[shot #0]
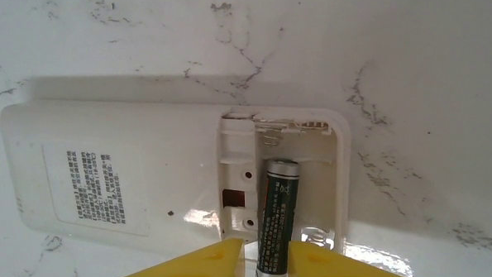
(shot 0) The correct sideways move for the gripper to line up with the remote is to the left.
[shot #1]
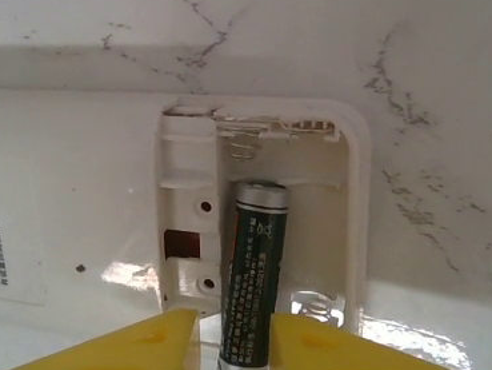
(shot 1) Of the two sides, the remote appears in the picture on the left.
